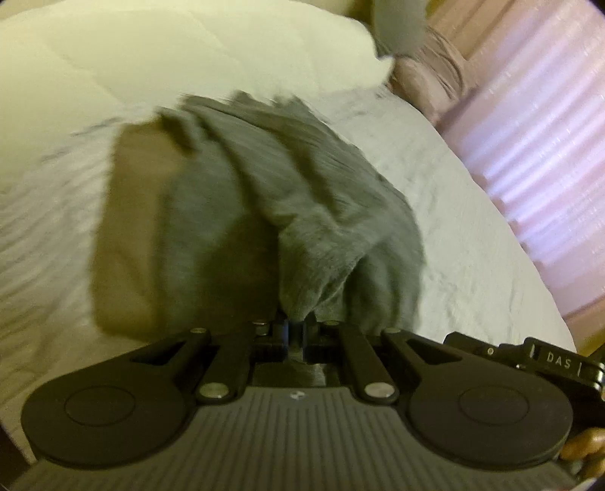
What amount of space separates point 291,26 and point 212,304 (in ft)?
1.913

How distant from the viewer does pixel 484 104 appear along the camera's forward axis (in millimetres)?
1291

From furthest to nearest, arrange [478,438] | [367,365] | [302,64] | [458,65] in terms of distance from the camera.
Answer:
[458,65] > [302,64] > [367,365] > [478,438]

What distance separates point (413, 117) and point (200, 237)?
105.8 centimetres

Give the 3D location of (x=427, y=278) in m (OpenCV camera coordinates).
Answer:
(0.266, 0.072, 0.540)

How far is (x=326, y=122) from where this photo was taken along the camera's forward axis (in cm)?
60.3

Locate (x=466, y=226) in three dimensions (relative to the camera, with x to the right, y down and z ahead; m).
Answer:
(0.501, -0.050, 0.740)

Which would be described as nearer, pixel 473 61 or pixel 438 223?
pixel 438 223

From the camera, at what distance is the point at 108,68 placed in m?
0.236

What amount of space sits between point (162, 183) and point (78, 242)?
0.106 meters

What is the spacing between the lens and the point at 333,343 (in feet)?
0.328

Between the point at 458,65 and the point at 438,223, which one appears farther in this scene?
the point at 458,65

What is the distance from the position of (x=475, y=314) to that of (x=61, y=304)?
758mm

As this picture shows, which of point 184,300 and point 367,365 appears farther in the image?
point 184,300

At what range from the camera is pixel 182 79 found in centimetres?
33.8

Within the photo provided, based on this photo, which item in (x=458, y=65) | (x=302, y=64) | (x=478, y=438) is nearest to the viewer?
(x=478, y=438)

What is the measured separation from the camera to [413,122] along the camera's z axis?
0.931 metres

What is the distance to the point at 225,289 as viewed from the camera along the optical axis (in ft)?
0.646

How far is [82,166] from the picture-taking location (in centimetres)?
22.5

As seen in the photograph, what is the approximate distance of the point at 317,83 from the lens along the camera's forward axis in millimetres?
638

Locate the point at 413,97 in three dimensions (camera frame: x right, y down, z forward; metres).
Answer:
(0.507, -0.649, 1.067)

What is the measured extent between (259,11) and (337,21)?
32.4cm

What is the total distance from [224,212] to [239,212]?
0.038 ft
